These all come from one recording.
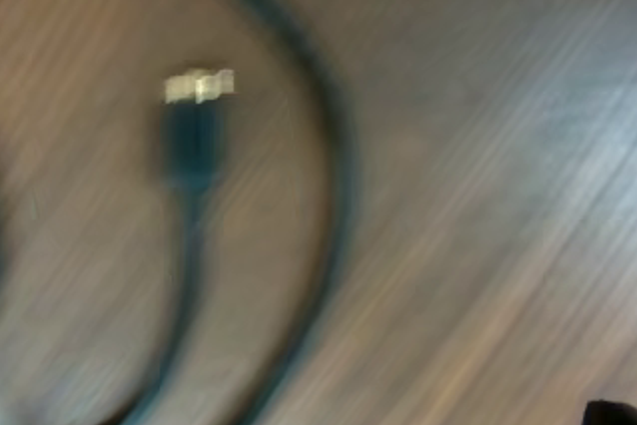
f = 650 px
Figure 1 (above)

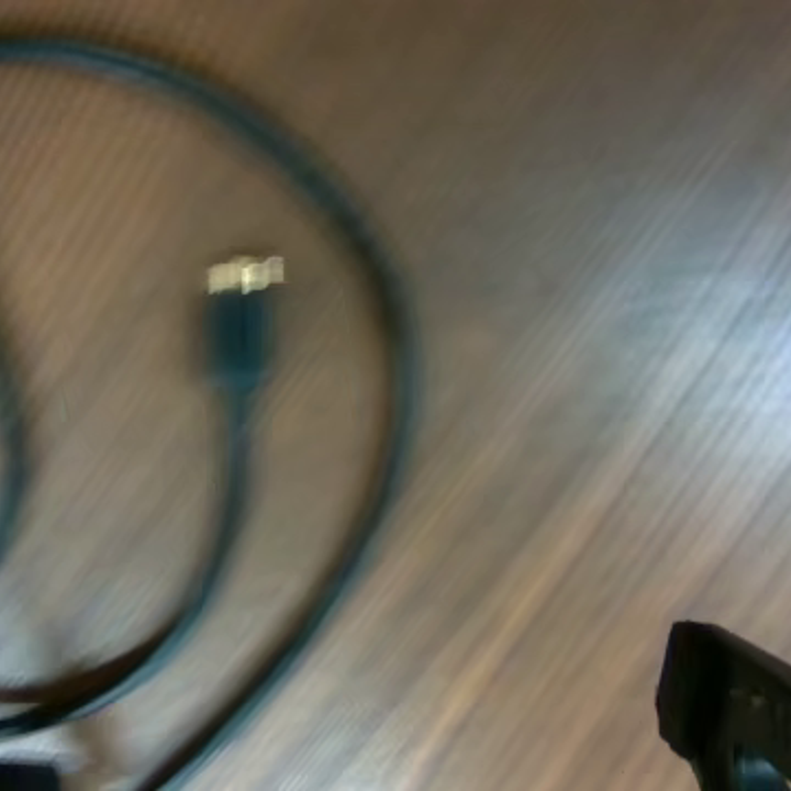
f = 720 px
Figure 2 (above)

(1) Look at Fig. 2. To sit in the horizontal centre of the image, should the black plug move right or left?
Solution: right
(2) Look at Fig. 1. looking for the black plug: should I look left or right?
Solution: left
